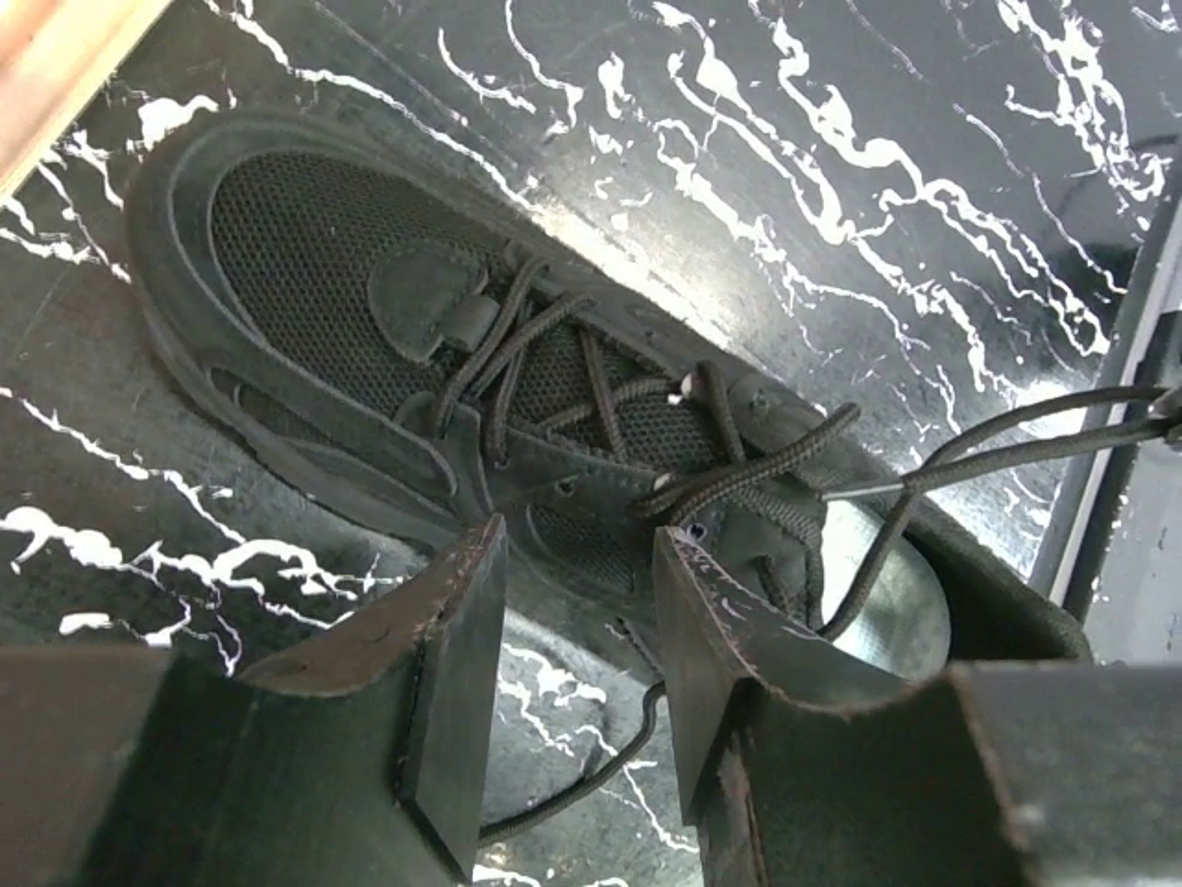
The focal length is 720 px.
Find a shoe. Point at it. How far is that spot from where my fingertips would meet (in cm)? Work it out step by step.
Where the fingertips would meet: pixel (584, 543), depth ≈ 14.9 cm
Shoe: pixel (412, 355), depth ≈ 15.6 cm
Ahead = object depth − fingertip depth = 15.6 − 14.9 = 0.7 cm
Right of the fingertips ≈ -3.7 cm
Down from the fingertips ≈ -4.0 cm
Distance = √(ahead² + right² + down²) = √(0.7² + (-3.7)² + (-4.0)²) = 5.5 cm
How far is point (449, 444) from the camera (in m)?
0.16
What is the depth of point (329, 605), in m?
0.22
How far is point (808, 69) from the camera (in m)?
0.31
